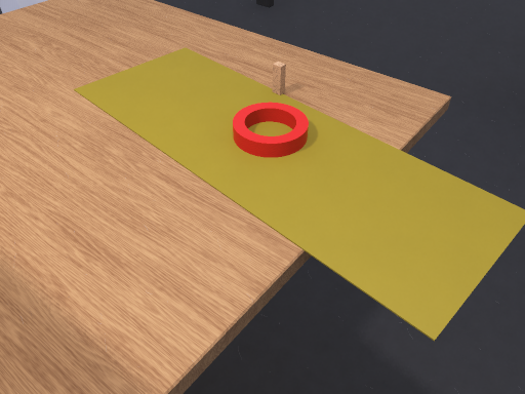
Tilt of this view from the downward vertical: 48°
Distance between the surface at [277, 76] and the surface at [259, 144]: 18 centimetres
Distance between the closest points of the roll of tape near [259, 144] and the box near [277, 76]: 7 centimetres
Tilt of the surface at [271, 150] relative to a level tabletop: 90°
